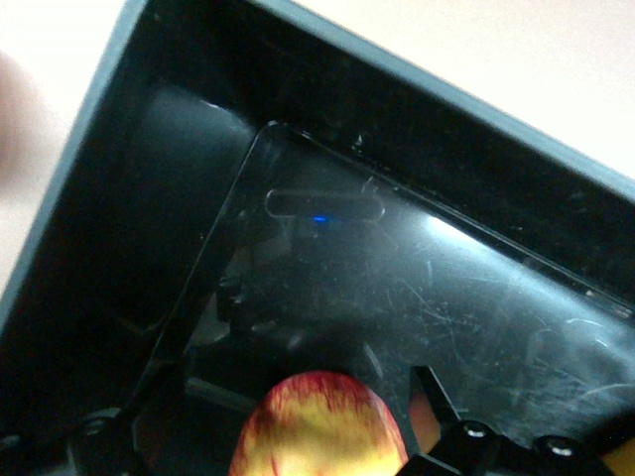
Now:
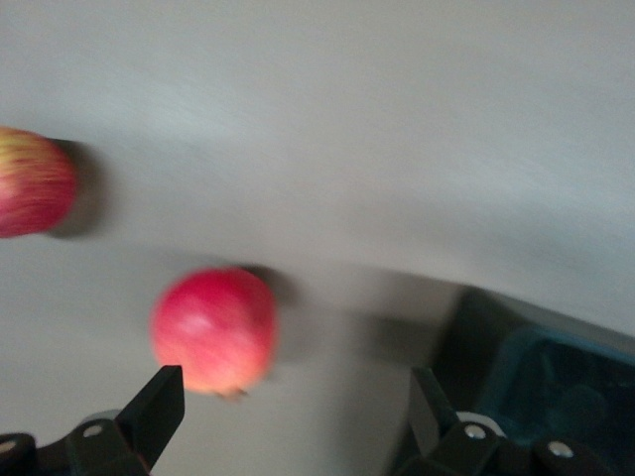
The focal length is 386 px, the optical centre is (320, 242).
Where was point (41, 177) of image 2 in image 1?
out of view
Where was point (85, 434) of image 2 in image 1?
on the gripper
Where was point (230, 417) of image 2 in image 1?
out of view
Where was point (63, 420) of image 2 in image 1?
out of view
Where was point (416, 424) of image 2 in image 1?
on the gripper
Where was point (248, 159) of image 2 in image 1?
out of view
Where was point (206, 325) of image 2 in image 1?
out of view
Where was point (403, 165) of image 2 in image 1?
out of view
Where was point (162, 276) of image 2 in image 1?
out of view
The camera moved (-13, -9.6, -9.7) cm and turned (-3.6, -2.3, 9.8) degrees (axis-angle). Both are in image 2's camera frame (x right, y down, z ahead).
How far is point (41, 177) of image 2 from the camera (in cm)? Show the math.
In image 1: out of view, so can't triangulate
Depth by eye ≈ 22.8 cm
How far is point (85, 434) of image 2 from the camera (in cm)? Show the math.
In image 1: it moves with the camera, so can't triangulate
Depth by eye ≈ 10.2 cm
